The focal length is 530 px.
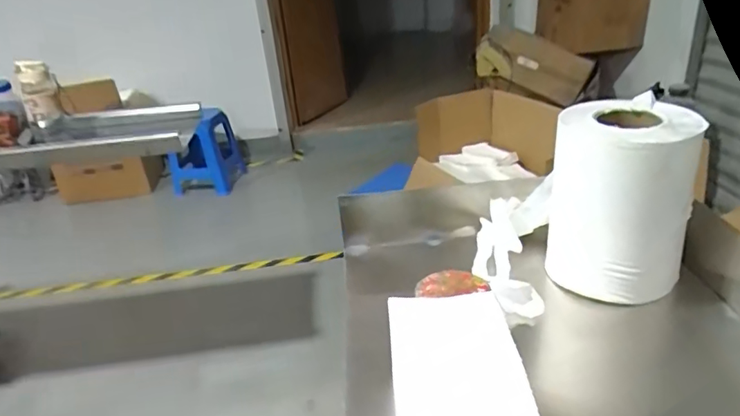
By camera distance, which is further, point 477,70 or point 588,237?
point 477,70

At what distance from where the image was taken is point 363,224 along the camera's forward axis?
0.890 m

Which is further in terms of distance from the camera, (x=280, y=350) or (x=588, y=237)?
(x=280, y=350)

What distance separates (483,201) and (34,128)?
1310 mm

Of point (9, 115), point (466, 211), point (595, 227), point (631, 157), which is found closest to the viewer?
point (631, 157)

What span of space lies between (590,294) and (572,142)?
0.208 metres

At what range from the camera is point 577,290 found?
2.420ft

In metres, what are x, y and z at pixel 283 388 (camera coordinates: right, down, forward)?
(-0.339, 0.706, 2.063)

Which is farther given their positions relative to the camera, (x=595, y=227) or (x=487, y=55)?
(x=487, y=55)

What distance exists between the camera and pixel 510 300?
0.724 m

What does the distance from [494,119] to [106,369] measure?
1915 millimetres

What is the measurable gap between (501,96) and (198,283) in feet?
5.492

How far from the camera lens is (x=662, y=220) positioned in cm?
64.8

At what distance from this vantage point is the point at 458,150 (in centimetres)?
253.7

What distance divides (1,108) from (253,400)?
4.357 feet

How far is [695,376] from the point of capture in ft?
2.324

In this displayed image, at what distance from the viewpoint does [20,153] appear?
1.377 m

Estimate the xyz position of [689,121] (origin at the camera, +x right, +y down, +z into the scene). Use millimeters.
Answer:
(396, -107, 654)

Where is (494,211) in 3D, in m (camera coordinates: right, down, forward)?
(0.194, 0.006, 0.826)

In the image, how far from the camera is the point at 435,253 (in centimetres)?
89.8

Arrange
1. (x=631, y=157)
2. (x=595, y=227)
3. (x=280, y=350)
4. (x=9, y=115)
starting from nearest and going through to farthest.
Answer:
(x=631, y=157) → (x=595, y=227) → (x=9, y=115) → (x=280, y=350)

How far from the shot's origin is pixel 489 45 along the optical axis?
2.400m

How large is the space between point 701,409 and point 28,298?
106.17 inches
